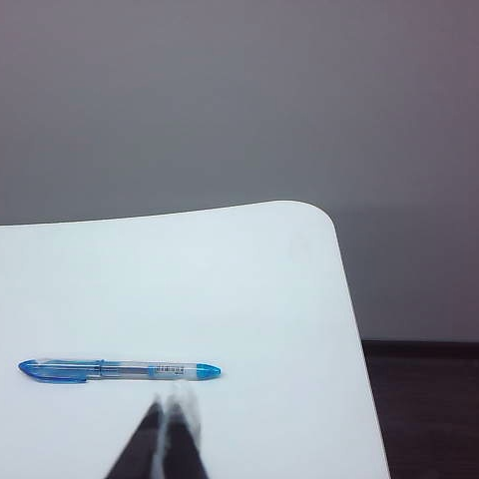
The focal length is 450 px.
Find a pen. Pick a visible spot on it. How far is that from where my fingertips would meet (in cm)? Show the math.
Where the fingertips would meet: at (159, 414), depth ≈ 9.6 cm
Pen: at (121, 369), depth ≈ 33.7 cm
Forward = object depth − fingertip depth = 33.7 − 9.6 = 24.1 cm
Right of the fingertips ≈ -5.1 cm
Down from the fingertips ≈ 6.0 cm
Straight-line distance = √(forward² + right² + down²) = √(24.1² + (-5.1)² + 6.0²) = 25.4 cm
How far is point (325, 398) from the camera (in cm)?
30.0
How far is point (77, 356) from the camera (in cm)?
35.0
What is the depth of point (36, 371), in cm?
34.1
